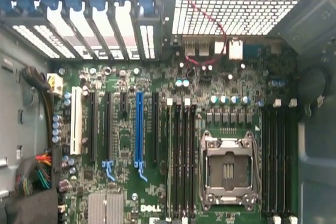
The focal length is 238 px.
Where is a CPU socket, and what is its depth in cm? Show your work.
Location: (228, 171)
Edges: (228, 139), (228, 204)
Size in pixels = 204 − 139 = 65 px
Actual size ≈ 8.4 cm
Depth = focal length × actual size ÷ size in pixels = 238 × 8.4 ÷ 65 = 30.8 cm
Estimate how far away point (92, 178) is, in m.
0.31
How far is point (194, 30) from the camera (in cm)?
27.3
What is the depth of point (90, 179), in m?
0.31
